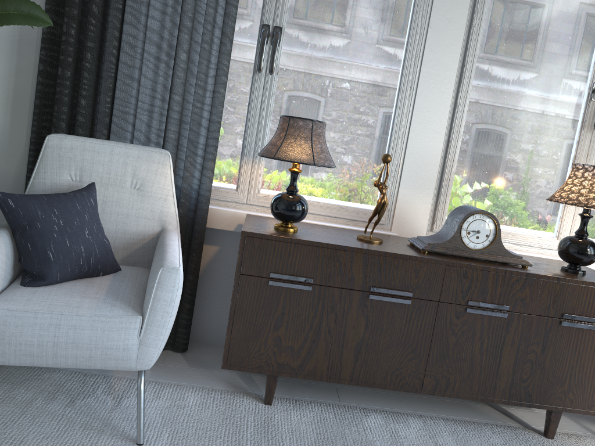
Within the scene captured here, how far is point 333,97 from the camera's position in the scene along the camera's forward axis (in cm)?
216

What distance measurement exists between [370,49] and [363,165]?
1.59 ft

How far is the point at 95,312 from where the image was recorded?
4.65 ft

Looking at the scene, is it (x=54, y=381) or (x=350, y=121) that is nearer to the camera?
(x=54, y=381)

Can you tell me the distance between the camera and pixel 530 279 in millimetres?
1761

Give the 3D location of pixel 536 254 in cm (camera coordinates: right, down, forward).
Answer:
(104, 22, 224)

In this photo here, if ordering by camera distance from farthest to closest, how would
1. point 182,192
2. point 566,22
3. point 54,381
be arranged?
point 566,22 > point 182,192 > point 54,381

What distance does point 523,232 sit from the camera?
2.28m

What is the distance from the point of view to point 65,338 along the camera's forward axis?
1.38m

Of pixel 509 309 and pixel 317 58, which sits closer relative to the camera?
pixel 509 309

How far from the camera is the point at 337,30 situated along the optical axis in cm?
213

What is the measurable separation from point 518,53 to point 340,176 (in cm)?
91

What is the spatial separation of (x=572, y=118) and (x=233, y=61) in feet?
4.84

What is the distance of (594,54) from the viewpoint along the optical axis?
2.19 metres

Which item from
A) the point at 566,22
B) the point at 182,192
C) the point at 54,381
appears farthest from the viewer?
the point at 566,22

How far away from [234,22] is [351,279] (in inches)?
41.5

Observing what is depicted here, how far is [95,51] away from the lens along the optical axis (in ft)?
6.39

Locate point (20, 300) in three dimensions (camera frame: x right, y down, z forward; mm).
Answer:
(-747, 265, 1389)

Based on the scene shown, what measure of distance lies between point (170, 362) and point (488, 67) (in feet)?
5.85

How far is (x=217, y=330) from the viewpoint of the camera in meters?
2.24

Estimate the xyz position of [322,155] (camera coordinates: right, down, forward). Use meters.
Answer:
(0.08, -0.16, 1.73)

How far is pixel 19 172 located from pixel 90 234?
0.72 m

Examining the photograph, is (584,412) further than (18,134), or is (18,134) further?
(18,134)
